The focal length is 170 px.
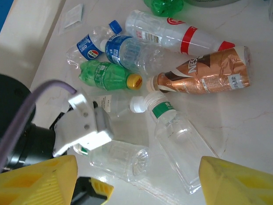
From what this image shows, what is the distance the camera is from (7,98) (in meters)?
0.139

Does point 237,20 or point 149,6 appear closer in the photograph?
point 237,20

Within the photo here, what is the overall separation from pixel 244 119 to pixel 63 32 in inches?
23.47

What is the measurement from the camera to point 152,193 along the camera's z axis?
11.56 inches

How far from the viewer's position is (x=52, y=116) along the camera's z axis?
20.05 inches

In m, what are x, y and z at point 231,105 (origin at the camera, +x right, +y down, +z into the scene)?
(0.144, 0.005, 0.260)

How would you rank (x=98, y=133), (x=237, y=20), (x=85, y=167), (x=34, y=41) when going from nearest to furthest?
1. (x=98, y=133)
2. (x=237, y=20)
3. (x=85, y=167)
4. (x=34, y=41)

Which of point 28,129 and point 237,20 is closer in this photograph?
point 28,129

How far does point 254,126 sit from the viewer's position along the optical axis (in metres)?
0.239

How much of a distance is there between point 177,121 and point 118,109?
0.361ft

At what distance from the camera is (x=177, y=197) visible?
10.64 inches

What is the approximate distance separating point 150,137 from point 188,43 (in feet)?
0.580

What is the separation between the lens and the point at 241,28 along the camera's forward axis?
278 millimetres

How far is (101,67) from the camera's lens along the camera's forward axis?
35.1 centimetres

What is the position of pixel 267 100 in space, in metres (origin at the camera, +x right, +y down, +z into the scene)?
(0.182, -0.004, 0.237)

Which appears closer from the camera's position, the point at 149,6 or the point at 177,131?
the point at 177,131

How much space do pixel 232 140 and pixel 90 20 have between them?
0.493 meters

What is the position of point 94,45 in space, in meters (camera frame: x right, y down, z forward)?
(-0.099, -0.136, 0.409)

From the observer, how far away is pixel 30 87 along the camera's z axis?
652mm

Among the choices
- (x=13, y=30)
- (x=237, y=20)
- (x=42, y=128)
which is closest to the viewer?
(x=42, y=128)

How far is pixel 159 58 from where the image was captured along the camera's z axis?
12.58 inches

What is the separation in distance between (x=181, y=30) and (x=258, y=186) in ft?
0.871

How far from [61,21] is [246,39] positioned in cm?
59.9
